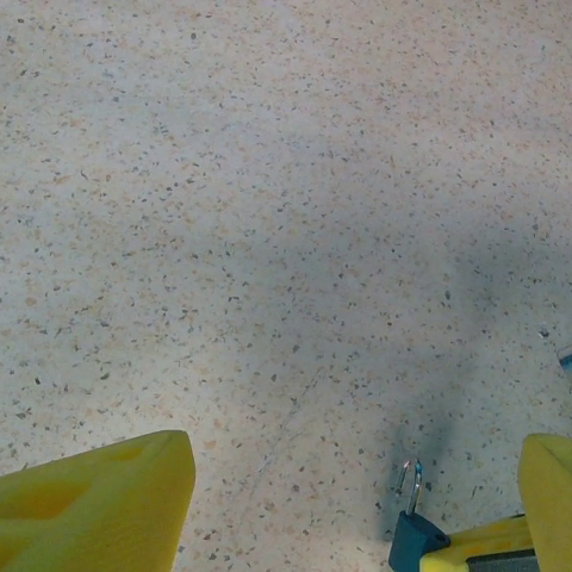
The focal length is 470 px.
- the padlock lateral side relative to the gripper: right
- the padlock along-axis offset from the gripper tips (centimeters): 5.8
